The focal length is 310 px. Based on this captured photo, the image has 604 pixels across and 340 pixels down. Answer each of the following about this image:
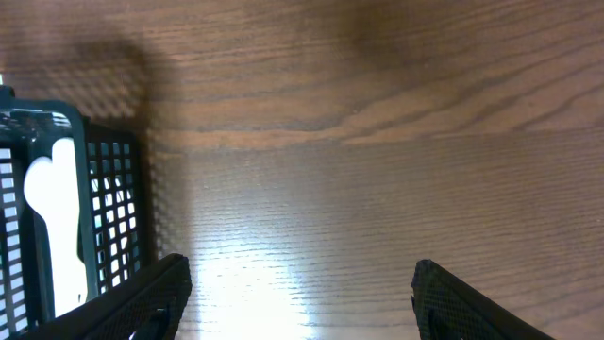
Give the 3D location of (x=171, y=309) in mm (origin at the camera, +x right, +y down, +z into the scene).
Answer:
(-35, 39, 84)

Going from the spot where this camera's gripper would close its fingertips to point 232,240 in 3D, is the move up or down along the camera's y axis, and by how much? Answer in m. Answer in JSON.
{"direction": "down", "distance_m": 0.029}

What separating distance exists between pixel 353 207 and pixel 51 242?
26.7 cm

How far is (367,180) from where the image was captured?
261mm

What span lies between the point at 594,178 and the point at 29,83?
1.611 ft

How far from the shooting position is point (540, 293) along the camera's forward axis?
26.0cm

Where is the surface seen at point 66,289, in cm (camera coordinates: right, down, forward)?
(-20.7, 10.7, 27.0)

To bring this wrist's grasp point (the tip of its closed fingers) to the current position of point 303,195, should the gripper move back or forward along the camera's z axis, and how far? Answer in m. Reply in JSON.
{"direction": "forward", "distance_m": 0.170}

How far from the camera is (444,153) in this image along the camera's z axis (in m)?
0.256

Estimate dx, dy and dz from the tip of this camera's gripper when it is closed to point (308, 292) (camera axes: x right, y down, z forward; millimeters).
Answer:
(8, 75, 176)

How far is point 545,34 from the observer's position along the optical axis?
24.5 centimetres

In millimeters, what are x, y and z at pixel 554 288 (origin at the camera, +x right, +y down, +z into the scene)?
(218, 102, 259)

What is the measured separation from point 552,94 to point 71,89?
16.13 inches

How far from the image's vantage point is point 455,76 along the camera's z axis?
25.1cm

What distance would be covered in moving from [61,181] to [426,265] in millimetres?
297

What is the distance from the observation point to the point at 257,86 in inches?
10.24

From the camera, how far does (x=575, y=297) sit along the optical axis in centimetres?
25.8

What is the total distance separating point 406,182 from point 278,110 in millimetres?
124

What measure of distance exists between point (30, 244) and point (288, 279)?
9.07 inches

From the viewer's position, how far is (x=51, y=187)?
0.861 ft

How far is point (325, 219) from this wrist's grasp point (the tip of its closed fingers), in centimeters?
17.2

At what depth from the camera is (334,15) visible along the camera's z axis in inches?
9.94
